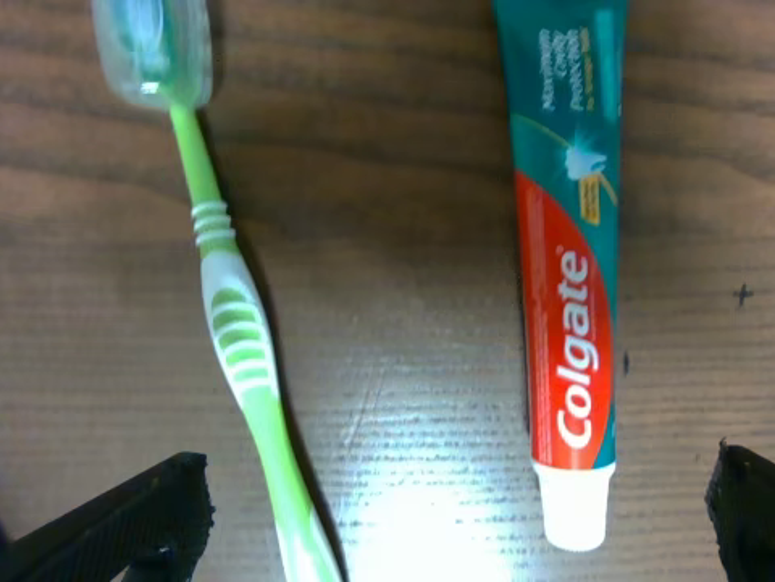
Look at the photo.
Increasing the gripper's distance from the toothpaste located at (562, 37) requires a lateral move to the left.
From the toothbrush located at (152, 31), the jaws are off to the right as seen in the photo.
